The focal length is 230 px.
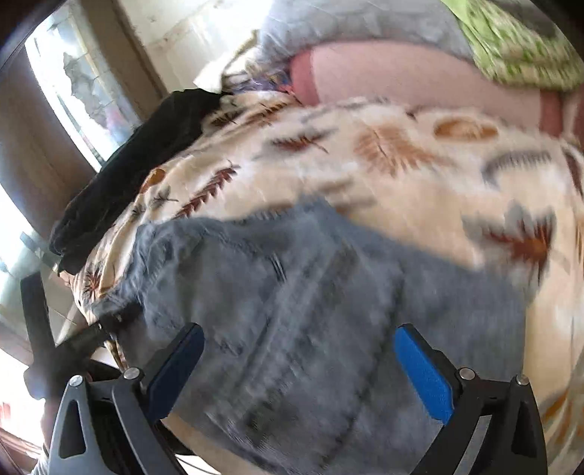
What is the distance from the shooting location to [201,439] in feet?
0.37

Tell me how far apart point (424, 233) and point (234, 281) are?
192mm

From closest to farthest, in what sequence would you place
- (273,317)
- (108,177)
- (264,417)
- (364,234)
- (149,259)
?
(264,417) → (273,317) → (364,234) → (149,259) → (108,177)

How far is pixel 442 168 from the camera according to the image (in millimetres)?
255

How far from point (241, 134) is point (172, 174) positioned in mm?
181

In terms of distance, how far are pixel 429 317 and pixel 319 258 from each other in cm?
10.0

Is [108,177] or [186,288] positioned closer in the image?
[186,288]

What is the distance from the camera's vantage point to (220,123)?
61.8 centimetres

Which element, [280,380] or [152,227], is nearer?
[280,380]

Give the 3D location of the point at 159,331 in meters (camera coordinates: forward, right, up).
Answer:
(0.180, -0.127, -0.087)

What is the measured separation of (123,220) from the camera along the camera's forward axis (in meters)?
0.44

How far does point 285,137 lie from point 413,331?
1.396 ft

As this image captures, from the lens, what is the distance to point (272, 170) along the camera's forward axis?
0.36 meters

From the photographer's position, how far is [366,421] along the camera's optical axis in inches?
4.28

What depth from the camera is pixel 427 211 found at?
22.0 cm

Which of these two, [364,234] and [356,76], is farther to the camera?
[356,76]

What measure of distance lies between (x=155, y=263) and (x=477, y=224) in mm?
371

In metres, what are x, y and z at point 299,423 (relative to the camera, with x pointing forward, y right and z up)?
(0.116, 0.004, -0.121)

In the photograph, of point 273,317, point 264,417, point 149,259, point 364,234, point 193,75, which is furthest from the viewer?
point 193,75

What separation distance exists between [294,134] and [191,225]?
0.29 metres

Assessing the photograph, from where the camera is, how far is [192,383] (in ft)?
0.48

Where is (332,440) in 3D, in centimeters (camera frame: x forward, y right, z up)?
(10.3, 2.5, -12.9)

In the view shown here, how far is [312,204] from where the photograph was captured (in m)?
0.25
